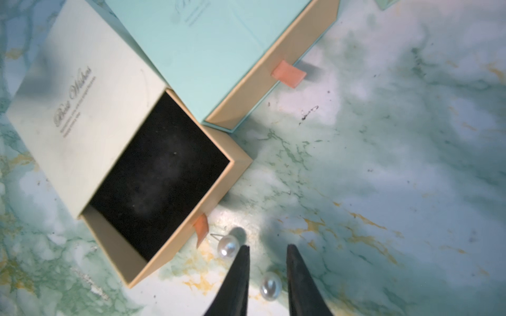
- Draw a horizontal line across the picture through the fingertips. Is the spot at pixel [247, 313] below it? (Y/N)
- Y.
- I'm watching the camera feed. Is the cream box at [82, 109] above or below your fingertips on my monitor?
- The cream box at [82, 109] appears above the fingertips in the picture.
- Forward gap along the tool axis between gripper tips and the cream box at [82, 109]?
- Around 4.0 cm forward.
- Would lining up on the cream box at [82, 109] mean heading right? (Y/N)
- N
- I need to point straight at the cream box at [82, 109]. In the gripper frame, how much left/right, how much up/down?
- It's 10.7 cm left and 6.4 cm up.
